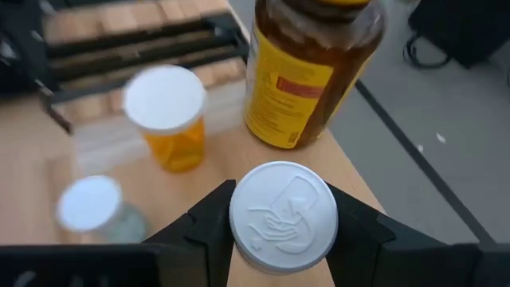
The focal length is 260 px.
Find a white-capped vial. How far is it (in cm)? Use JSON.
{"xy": [94, 211], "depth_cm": 11.3}
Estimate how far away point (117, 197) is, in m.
0.12
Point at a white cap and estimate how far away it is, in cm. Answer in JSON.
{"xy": [165, 94], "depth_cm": 14.3}
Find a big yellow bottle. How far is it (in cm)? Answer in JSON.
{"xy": [317, 36], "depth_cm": 12.2}
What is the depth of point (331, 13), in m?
0.12
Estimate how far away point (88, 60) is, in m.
0.41
